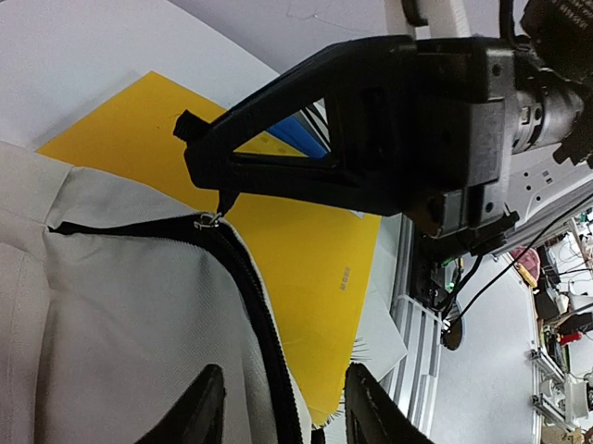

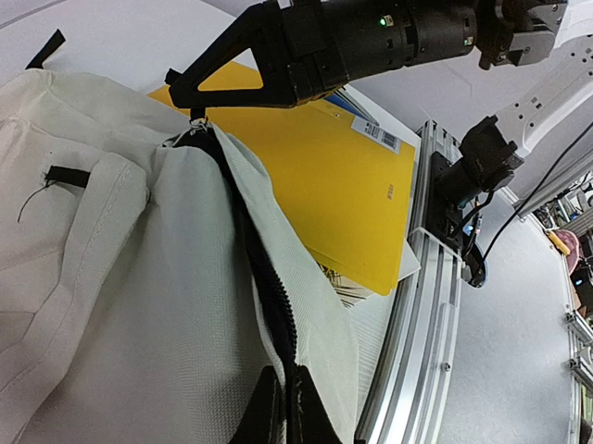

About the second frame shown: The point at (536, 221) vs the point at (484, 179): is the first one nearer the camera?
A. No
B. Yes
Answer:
A. No
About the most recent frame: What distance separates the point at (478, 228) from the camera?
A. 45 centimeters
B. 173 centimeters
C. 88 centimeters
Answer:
A. 45 centimeters
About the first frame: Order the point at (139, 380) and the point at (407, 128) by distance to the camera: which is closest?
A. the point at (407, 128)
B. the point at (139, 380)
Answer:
A. the point at (407, 128)
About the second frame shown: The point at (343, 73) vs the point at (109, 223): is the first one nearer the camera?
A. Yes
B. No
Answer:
A. Yes
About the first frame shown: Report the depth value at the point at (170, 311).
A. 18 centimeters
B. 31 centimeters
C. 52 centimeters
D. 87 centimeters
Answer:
A. 18 centimeters
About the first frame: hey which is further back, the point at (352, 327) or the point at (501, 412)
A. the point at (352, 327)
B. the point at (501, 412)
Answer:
B. the point at (501, 412)
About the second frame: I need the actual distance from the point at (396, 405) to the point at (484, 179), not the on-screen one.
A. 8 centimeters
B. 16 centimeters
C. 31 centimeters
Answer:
C. 31 centimeters
